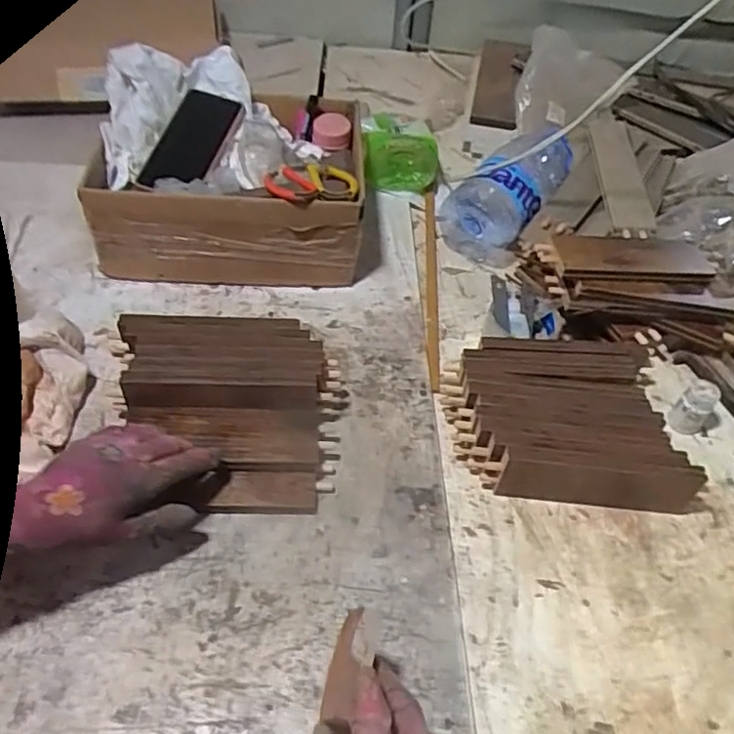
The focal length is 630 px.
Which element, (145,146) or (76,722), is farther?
(145,146)

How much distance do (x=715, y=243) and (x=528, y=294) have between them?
25.5 centimetres

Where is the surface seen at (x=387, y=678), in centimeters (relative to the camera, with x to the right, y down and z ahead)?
(1.4, 21.3, 43.1)

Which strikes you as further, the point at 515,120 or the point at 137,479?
the point at 515,120

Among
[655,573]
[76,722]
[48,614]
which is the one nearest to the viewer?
[76,722]

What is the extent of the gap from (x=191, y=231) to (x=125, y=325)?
160 millimetres

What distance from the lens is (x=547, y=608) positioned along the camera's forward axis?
0.56 metres

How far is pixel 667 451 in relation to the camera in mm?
612

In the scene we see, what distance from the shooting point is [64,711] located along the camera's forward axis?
466 mm

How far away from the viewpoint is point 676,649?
0.54 metres

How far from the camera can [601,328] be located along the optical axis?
2.528 ft

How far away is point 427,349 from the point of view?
2.520ft

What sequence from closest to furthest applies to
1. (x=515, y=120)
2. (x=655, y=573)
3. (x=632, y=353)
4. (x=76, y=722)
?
(x=76, y=722) < (x=655, y=573) < (x=632, y=353) < (x=515, y=120)

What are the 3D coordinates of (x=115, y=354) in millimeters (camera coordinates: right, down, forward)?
(-277, -13, 694)

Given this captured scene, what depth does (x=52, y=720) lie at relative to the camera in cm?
46.1

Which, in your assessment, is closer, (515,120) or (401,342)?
(401,342)

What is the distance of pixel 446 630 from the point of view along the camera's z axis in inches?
20.69

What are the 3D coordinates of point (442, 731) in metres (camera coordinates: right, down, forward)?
(0.057, 0.273, 0.473)

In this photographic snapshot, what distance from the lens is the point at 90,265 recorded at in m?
0.82

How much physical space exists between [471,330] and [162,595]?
0.48 meters

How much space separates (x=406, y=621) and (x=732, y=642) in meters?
0.29

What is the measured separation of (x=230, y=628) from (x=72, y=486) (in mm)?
170

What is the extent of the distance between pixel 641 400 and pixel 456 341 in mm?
232
